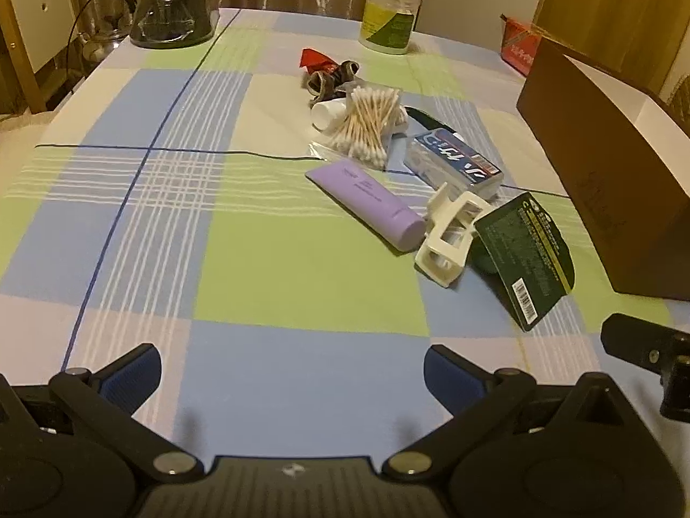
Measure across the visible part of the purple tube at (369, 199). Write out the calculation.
Physical size ≈ 3.1 cm
Edges: (356, 216), (382, 185)
Apparent size = √((382 - 356)² + (216 - 185)²) = 40 px
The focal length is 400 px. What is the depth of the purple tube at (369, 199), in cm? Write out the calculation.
Distance from the camera = focal length × physical size / apparent size = 400 × 3.1 / 40 = 31.0 cm
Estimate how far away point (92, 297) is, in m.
0.232
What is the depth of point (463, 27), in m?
0.967
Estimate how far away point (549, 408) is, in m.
0.077
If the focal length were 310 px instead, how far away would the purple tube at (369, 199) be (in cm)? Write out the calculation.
Distance from the camera = focal length × physical size / apparent size = 310 × 3.1 / 40 = 24.0 cm
